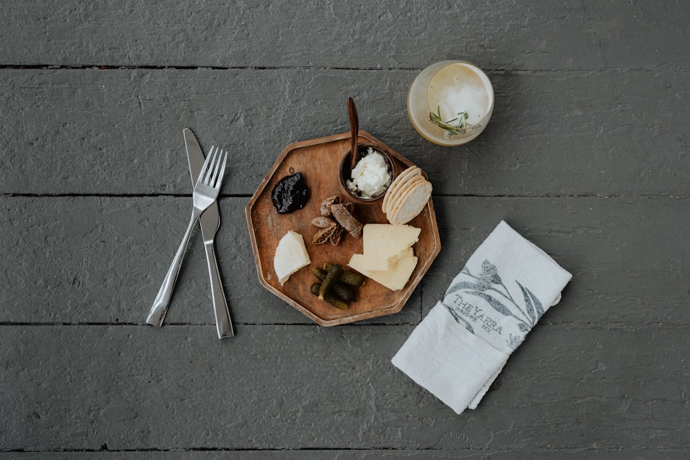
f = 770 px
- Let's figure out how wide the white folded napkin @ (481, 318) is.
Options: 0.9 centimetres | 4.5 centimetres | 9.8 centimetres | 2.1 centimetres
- 9.8 centimetres
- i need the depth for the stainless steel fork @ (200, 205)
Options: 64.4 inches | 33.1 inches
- 33.1 inches
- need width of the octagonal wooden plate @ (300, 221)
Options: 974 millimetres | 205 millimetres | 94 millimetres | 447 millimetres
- 205 millimetres
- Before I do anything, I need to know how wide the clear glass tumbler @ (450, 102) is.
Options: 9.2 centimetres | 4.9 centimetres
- 9.2 centimetres
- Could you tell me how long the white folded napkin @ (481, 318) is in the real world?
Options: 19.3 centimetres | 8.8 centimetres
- 19.3 centimetres
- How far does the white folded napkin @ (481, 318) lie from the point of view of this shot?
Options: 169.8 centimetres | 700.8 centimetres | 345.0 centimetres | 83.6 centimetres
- 83.6 centimetres
